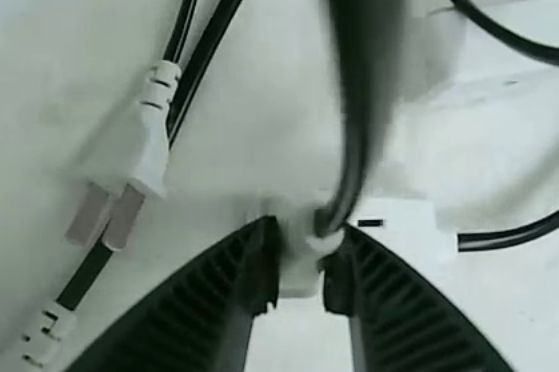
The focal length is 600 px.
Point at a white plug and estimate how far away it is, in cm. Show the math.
Location: (124, 166)
Edges: (108, 246), (144, 80)
Span in pixels = √((144 − 108)² + (246 − 80)²) = 170 px
Actual span ≈ 4.4 cm
Distance = focal length × actual span ÷ span in pixels = 600 × 4.4 ÷ 170 = 15.5 cm
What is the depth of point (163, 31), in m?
0.168
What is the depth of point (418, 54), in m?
0.162
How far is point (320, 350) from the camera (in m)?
0.164
